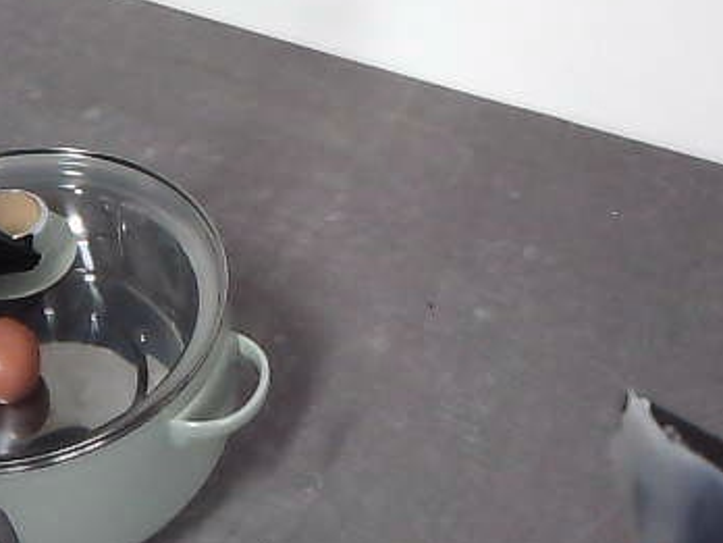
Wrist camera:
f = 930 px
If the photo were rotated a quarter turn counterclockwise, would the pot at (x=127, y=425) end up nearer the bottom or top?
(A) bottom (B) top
A
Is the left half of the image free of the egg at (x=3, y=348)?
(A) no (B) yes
A
